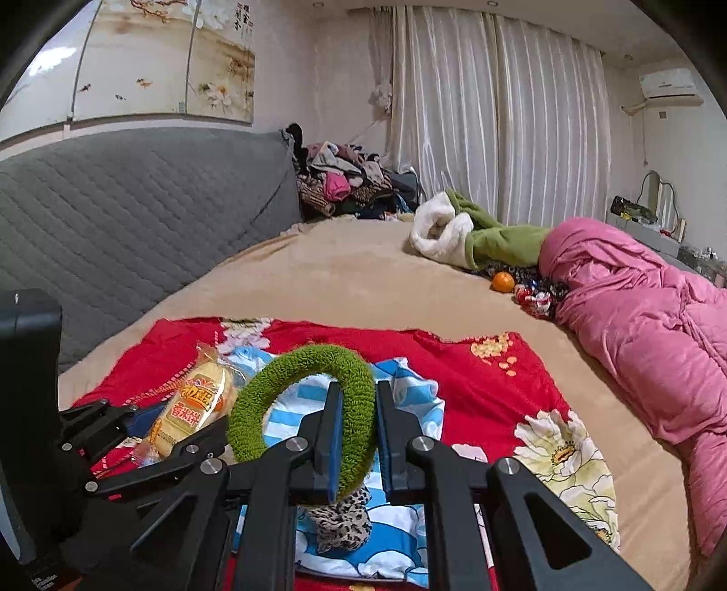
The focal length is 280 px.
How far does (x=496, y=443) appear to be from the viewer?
11.17 inches

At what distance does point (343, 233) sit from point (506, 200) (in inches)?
65.67

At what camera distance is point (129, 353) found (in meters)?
0.40

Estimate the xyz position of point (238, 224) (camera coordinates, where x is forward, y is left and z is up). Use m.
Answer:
(1.044, 0.512, 0.392)

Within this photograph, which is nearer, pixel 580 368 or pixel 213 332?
pixel 580 368

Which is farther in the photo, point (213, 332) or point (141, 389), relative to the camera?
point (213, 332)

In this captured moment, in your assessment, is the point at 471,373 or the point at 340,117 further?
the point at 340,117

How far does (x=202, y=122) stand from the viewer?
0.94 meters

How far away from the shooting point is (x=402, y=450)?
0.07 m

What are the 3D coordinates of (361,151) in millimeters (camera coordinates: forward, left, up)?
(2140, -7, 1463)

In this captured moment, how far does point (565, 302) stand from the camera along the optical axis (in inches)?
19.41

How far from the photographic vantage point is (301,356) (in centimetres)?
12.8

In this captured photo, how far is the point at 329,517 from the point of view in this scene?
184mm

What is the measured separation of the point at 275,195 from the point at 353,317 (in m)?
1.06

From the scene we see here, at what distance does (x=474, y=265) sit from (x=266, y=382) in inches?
30.24

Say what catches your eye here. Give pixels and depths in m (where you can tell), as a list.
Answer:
- leopard-print scrunchie (341, 523): 0.170 m
- pink quilted jacket (636, 318)
- red floral cloth (477, 387): 0.333 m
- orange (502, 282): 0.683 m
- green fuzzy ring (305, 405)

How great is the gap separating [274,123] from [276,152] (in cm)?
46.2

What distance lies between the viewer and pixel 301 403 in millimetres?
346
